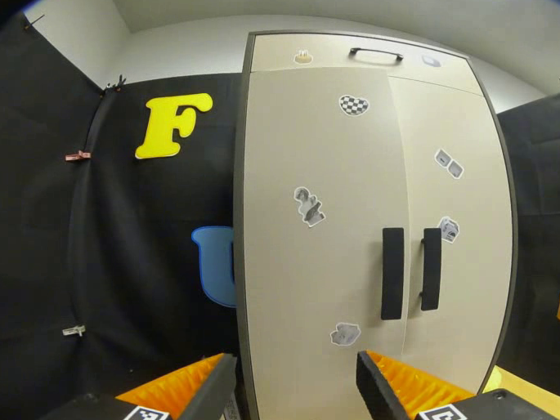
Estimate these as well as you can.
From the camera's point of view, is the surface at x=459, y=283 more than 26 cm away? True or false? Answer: true
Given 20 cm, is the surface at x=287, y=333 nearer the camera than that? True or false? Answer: false
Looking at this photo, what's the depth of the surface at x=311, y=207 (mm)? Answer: approx. 397 mm
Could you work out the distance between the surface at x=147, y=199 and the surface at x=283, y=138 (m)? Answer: approx. 0.672 m
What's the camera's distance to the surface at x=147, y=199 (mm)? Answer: approx. 873 mm
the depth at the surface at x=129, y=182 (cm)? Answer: approx. 86.7 cm
